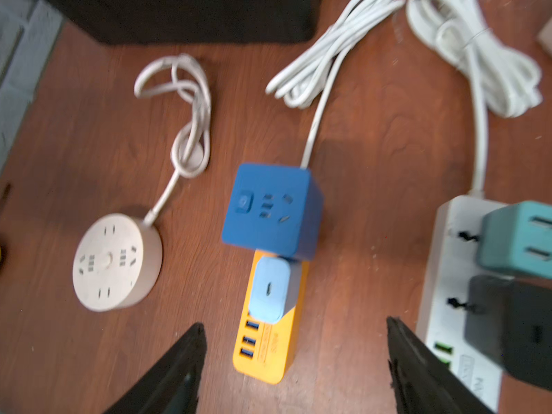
How much space is there between your fingertips and the boxy blue cube at pixel column 272, row 211 (cm)?
About 8.6 centimetres
Before approaching the glossy orange strip at pixel column 265, row 362, how far must I move horizontally and vertically to be lined up (cm)?
3.0 centimetres left, 10.8 centimetres down
how far till the fingertips are even with the glossy orange strip at pixel column 265, row 362
In cm, please.
About 5.5 centimetres
